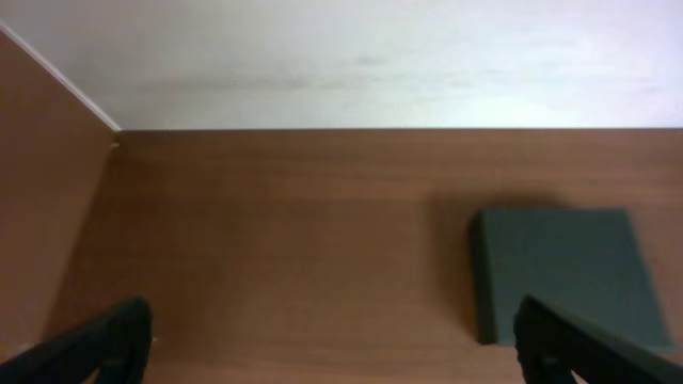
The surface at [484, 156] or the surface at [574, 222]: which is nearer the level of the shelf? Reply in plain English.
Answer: The surface at [484, 156] is lower.
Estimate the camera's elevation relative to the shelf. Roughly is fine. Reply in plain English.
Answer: It's 56 centimetres up.
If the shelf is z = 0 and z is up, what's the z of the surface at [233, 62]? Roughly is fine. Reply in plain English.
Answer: It's 17 centimetres up.
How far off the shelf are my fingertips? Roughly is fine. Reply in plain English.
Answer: I'd estimate 46 centimetres.
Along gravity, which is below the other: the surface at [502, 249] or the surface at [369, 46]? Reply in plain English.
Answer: It's the surface at [502, 249].
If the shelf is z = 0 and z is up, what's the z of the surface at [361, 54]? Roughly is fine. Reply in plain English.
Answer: It's 18 centimetres up.
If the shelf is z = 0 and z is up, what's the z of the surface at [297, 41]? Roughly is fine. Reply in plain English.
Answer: It's 21 centimetres up.
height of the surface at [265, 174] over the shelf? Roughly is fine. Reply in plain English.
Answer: Its height is 0 centimetres.
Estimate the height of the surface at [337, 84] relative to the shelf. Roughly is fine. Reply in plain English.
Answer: It's 12 centimetres up.
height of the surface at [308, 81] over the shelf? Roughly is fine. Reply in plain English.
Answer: It's 13 centimetres up.
